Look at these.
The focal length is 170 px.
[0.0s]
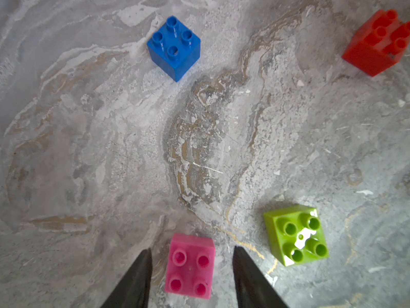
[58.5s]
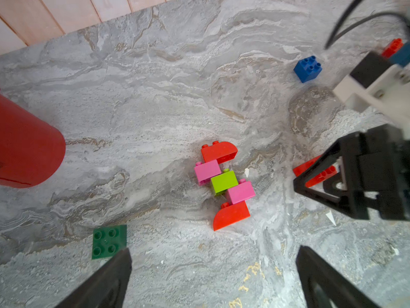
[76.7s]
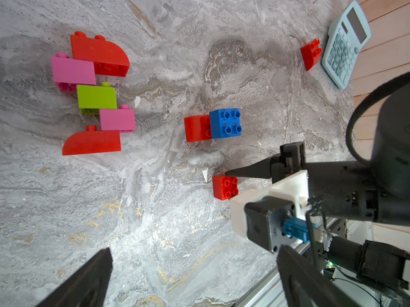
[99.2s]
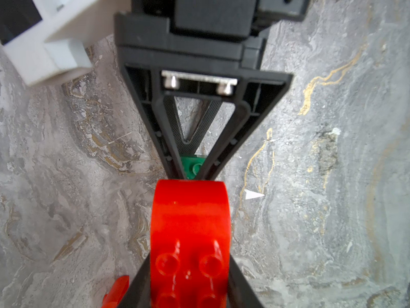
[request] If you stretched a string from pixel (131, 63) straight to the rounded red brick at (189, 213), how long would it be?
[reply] The distance from pixel (131, 63) to the rounded red brick at (189, 213) is 5.8 cm.
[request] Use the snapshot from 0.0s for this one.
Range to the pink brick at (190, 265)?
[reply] The range from the camera to the pink brick at (190, 265) is 11.6 cm.
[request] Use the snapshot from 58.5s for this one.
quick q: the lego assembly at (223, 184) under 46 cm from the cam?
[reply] Yes.
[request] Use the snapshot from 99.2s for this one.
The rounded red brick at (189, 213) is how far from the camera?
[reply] The z-distance from the camera to the rounded red brick at (189, 213) is 7.0 cm.
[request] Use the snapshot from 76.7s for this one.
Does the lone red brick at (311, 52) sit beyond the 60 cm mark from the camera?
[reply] No.
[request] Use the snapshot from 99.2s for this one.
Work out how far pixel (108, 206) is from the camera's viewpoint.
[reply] The z-distance from the camera to pixel (108, 206) is 17.2 cm.
